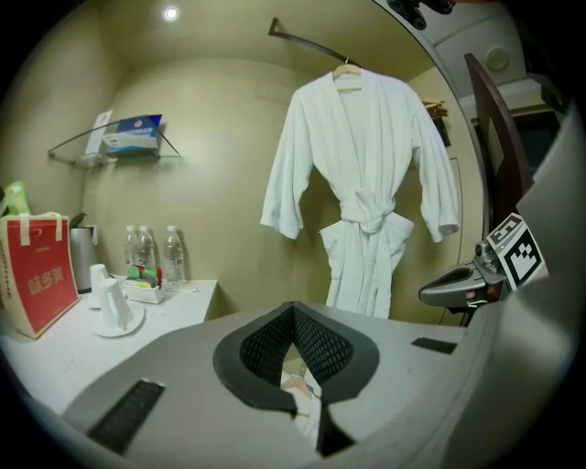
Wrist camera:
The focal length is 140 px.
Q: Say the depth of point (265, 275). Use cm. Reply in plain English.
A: It's about 57.1cm away.
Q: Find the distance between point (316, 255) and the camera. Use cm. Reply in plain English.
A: Its depth is about 64.4cm.
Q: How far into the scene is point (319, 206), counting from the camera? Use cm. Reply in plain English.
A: That's 63.2cm.
